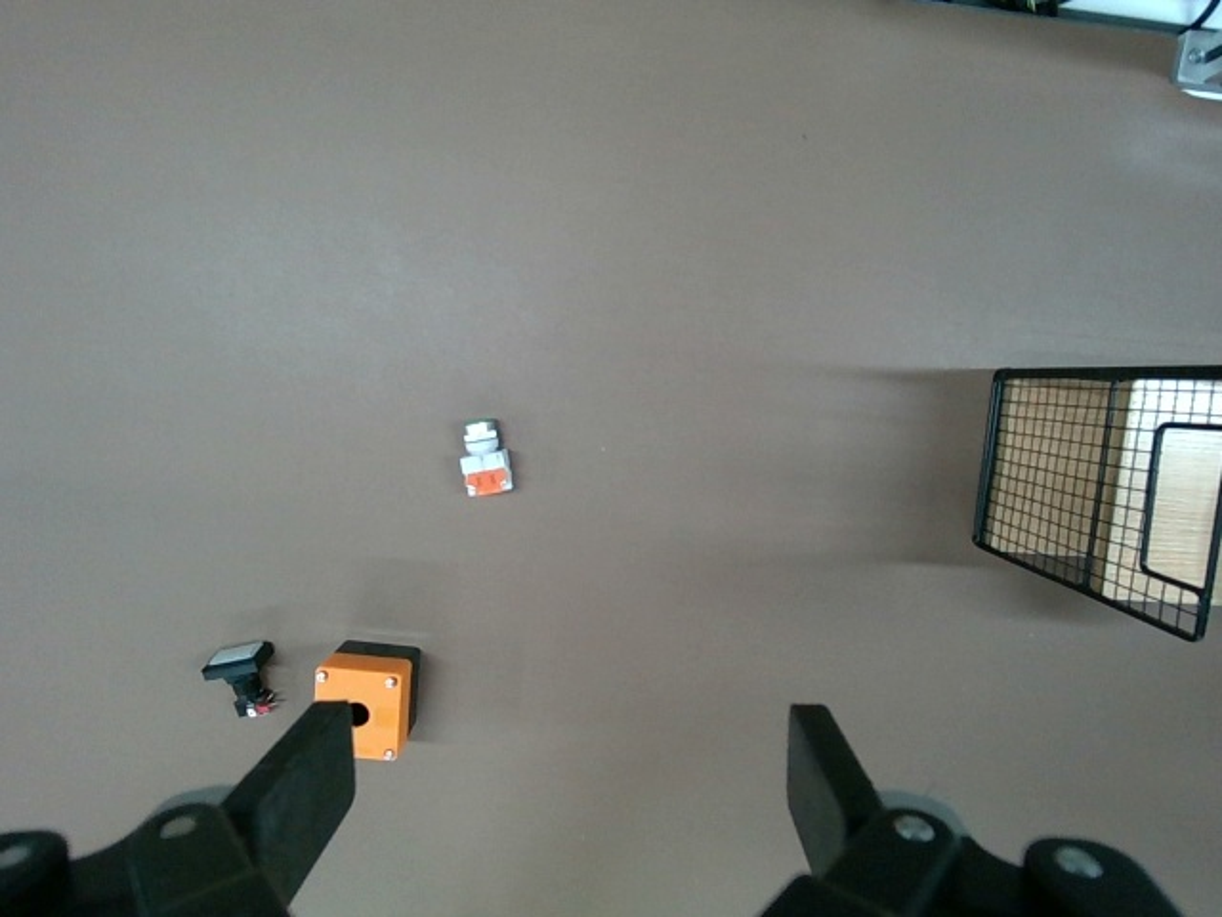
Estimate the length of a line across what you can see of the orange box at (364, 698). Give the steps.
Physical span ~ 9.6 cm
Edges: (358, 757), (370, 643)
Span in pixels = sqrt((370 - 358)**2 + (757 - 643)**2) = 115 px
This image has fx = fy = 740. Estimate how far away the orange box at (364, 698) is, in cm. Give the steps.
Depth = focal length * physical span / span in pixels = 740 * 9.6 / 115 = 61.8 cm
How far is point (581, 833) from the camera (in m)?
0.693
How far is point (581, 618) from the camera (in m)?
0.667
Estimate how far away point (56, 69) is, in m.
0.605
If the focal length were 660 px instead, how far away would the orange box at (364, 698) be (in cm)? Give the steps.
Depth = focal length * physical span / span in pixels = 660 * 9.6 / 115 = 55.1 cm
